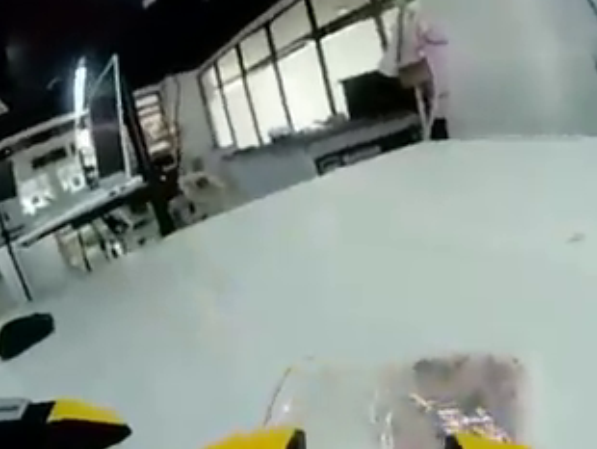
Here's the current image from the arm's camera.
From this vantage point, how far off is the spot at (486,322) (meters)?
Its depth is about 0.244 meters.
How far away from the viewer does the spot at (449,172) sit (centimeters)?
I'd estimate 69.7 centimeters.
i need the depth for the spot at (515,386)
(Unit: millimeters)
The depth is 180 millimeters.
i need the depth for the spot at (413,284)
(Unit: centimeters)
It's 32.8 centimeters away.
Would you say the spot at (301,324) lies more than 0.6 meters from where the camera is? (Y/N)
N
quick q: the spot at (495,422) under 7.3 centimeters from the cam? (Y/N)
N
